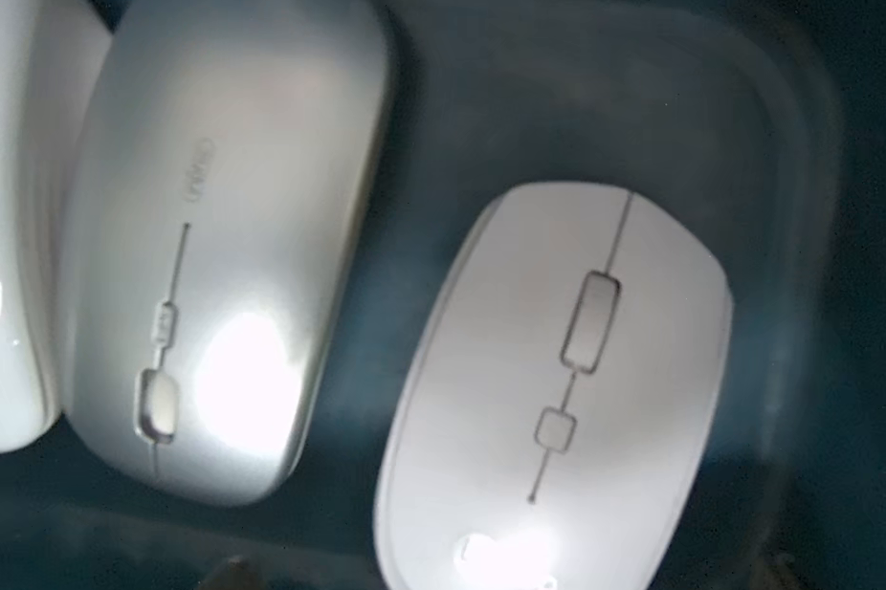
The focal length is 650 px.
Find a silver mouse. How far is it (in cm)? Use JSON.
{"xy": [234, 121], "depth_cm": 11.9}
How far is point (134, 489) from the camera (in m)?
0.16
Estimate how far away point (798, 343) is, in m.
0.14
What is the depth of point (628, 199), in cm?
12.0
